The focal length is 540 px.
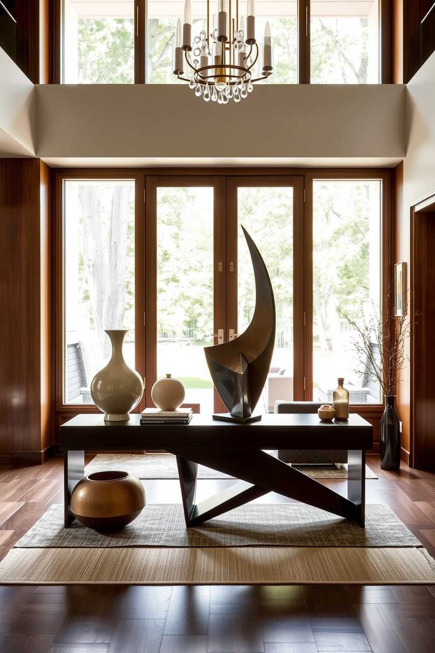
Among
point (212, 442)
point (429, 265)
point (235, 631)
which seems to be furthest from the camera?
point (429, 265)

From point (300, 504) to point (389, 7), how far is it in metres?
4.61

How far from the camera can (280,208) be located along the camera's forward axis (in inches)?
209

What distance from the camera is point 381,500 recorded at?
3.79 metres

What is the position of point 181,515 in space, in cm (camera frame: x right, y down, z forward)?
(-23, 122, 346)

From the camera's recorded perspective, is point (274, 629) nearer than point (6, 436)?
Yes

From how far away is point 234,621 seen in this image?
7.33 ft

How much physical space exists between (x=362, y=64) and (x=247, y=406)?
370 centimetres

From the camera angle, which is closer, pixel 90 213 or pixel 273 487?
pixel 273 487

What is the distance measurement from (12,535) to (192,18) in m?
4.72

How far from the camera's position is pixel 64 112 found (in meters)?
4.84

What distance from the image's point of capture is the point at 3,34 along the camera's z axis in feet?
14.1

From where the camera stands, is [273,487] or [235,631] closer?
[235,631]

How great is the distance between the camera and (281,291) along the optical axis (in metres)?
5.32

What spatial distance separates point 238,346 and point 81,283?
2.61 meters

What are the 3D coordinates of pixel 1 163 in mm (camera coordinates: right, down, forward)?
(-1963, -1485, 4867)

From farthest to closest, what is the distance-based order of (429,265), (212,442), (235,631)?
(429,265) > (212,442) > (235,631)

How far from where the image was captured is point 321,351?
5.33 meters

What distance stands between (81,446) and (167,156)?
9.32 feet

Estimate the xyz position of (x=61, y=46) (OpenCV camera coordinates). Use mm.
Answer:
(-1489, -2674, 5113)

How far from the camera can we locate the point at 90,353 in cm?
537

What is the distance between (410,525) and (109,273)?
3.51 m

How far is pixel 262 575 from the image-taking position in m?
2.62
